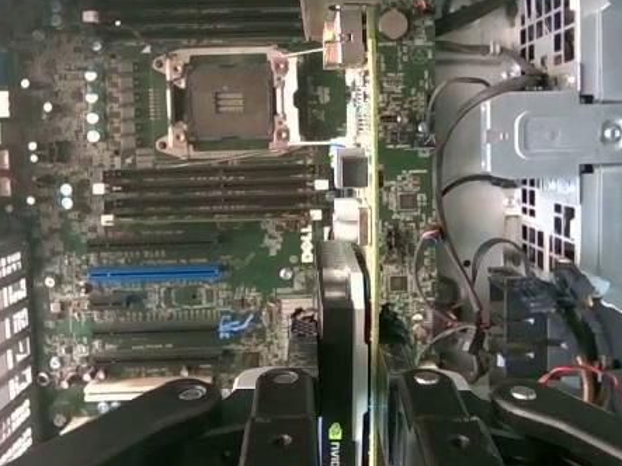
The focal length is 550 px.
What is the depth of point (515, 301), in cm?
32.0
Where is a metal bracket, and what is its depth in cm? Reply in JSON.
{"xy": [539, 135], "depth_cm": 31.0}
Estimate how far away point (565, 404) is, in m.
0.096
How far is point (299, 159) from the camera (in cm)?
38.4
